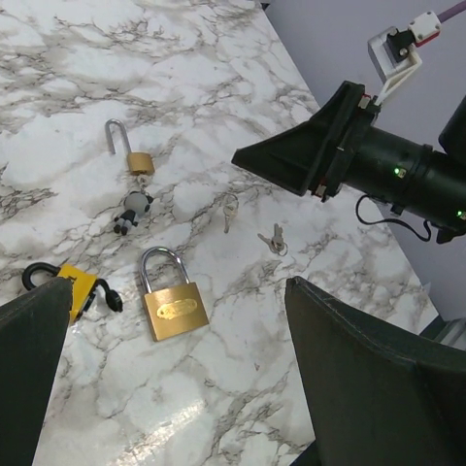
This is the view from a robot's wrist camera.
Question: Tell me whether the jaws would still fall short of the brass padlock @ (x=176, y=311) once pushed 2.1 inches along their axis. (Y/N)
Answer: Y.

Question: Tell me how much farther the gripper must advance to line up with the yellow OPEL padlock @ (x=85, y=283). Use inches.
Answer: About 4.5 inches.

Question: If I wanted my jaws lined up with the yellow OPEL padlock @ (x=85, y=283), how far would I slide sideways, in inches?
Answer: Left by 3.7 inches.

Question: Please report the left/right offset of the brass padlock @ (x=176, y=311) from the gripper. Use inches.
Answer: Left by 0.4 inches.

